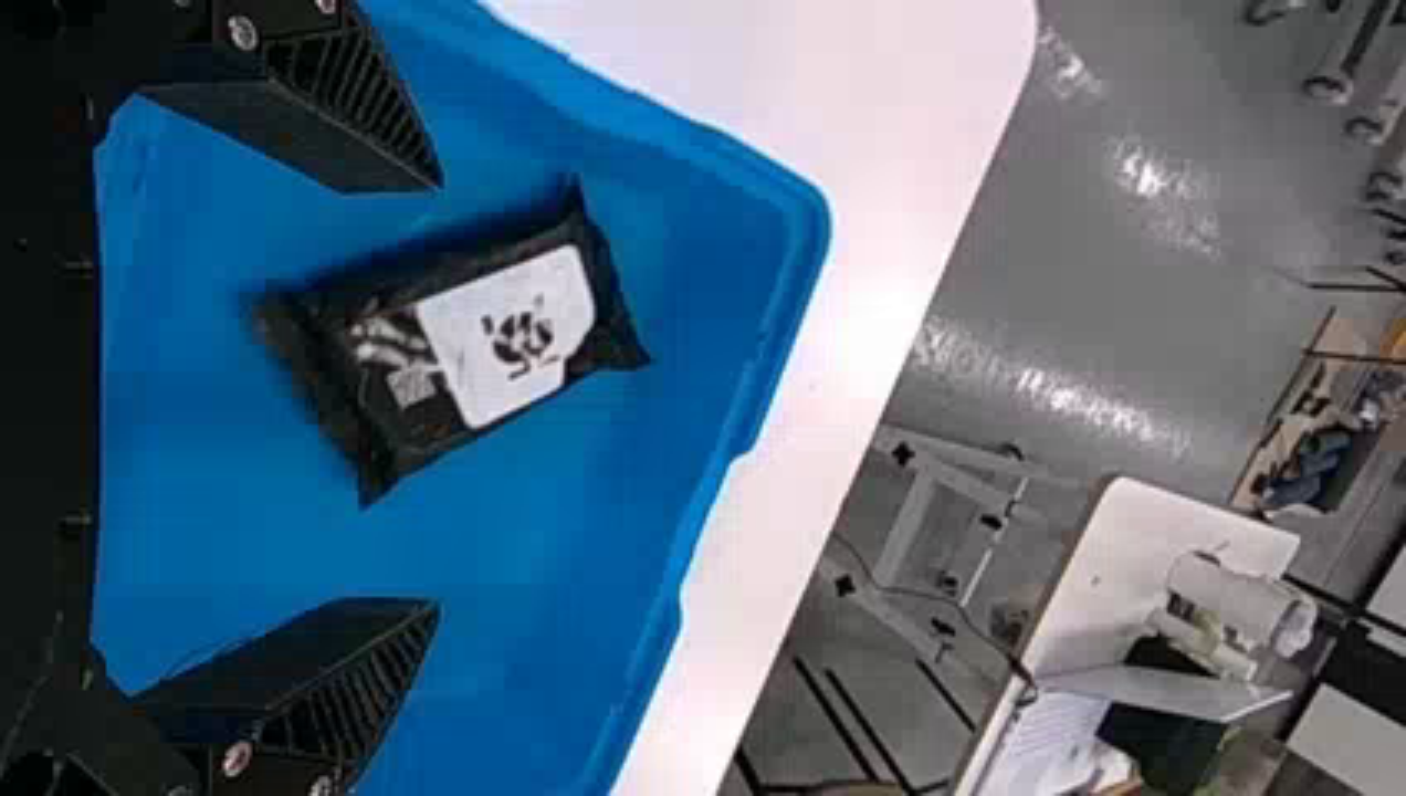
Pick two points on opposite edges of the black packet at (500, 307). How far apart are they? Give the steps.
Physical size ~ 12.9 cm
Opposite edges: (313, 402), (609, 252)
Apparent size = sqrt((609 - 313)**2 + (402 - 252)**2) = 332 px
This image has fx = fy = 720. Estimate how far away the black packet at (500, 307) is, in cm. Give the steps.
Depth = focal length * physical size / apparent size = 720 * 12.9 / 332 = 28.0 cm
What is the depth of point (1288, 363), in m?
3.481
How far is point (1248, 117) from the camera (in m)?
2.300
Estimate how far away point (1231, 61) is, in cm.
211.2
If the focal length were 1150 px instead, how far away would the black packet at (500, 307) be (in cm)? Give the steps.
Depth = focal length * physical size / apparent size = 1150 * 12.9 / 332 = 44.7 cm
